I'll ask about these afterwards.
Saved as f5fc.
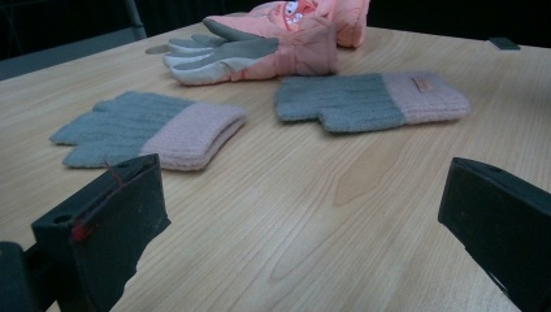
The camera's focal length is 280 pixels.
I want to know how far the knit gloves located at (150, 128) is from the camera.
~23.3 centimeters.
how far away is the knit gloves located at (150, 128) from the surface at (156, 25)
~117.7 centimeters.
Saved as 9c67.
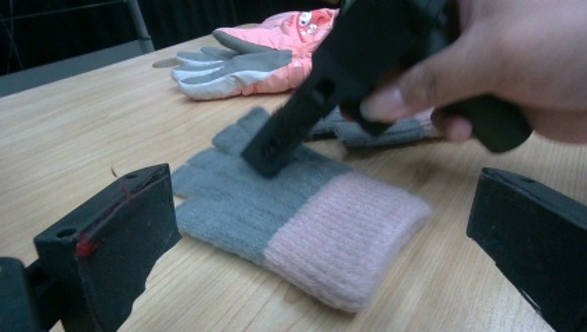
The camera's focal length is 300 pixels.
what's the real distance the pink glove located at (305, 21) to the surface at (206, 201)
~26.4 centimeters.
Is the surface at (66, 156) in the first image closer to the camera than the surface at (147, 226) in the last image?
No.
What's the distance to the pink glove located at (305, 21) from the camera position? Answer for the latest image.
~35.0 centimeters.
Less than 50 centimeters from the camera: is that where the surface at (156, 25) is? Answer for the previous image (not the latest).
No.
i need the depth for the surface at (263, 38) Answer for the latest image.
~33.8 centimeters.
